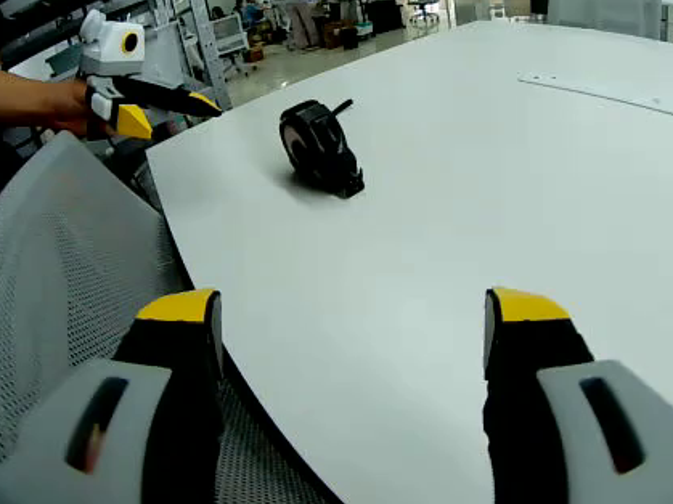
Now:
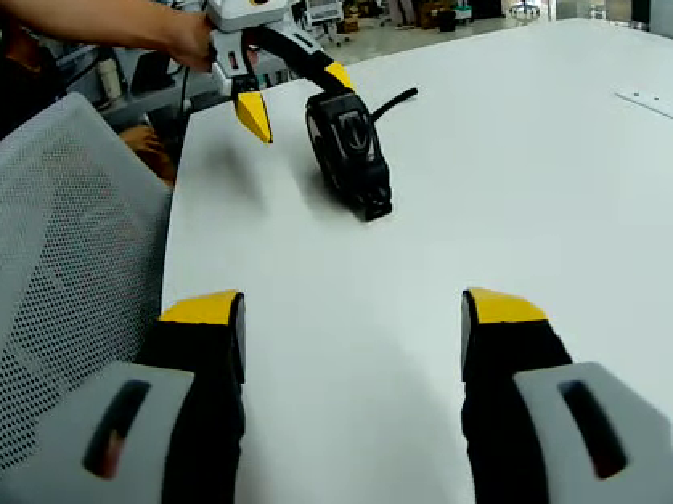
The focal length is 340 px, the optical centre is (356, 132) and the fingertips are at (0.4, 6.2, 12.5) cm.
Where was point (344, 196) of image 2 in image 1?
[324, 184]
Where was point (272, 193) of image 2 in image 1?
[259, 194]
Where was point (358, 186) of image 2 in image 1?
[336, 173]
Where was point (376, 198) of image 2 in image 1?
[351, 179]
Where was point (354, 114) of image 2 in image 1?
[326, 118]
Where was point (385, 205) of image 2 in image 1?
[359, 183]
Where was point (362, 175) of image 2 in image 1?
[338, 164]
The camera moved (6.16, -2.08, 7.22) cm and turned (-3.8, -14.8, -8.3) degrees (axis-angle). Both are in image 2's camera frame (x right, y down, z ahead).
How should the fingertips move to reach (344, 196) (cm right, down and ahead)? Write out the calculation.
Same point in image 1: (324, 184)
Lens distortion: small
Without the rotation = (324, 184) rotated by (3.8, 14.8, 8.3) degrees = (406, 163)
Parallax in x = 406 - 344 = 62 px
Pixels from centre = 406 - 356 = 50 px
Depth = (focal length * move right - pixels from centre * move ahead) / parallax = (340 * 6.16 - 50 * 7.22) / 62 = (2094.4 - 361) / 62 = 1733.4 / 62 = 28.0 cm
Right of the camera = (x - centre x) * depth / focal length = (344 - 356) * 28.0 / 340 = -1.0 cm
Down from the camera = (y - centre y) * depth / focal length = (196 - 132) * 28.0 / 340 = 5.3 cm
From the fingertips = (right, down, depth) - fingertips = (-1.0, 5.3, 28.0) - (0.4, 6.2, 12.5) = (-1.4, -0.9, 15.5) cm
Between the fingers? no
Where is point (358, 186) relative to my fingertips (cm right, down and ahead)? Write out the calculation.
Same point in image 1: (336, 173)
Lens distortion: small
Without the rotation = (336, 173) rotated by (3.8, 14.8, 8.3) degrees = (420, 154)
Parallax in x = 420 - 358 = 62 px
Pixels from centre = 420 - 356 = 64 px
Depth = (focal length * move right - pixels from centre * move ahead) / parallax = (340 * 6.16 - 64 * 7.22) / 62 = (2094.4 - 462.08) / 62 = 1632.32 / 62 = 26.3 cm
Right of the camera = (x - centre x) * depth / focal length = (358 - 356) * 26.3 / 340 = 0.2 cm
Down from the camera = (y - centre y) * depth / focal length = (186 - 132) * 26.3 / 340 = 4.2 cm
From the fingertips = (right, down, depth) - fingertips = (0.2, 4.2, 26.3) - (0.4, 6.2, 12.5) = (-0.2, -2.0, 13.8) cm
Between the fingers? no
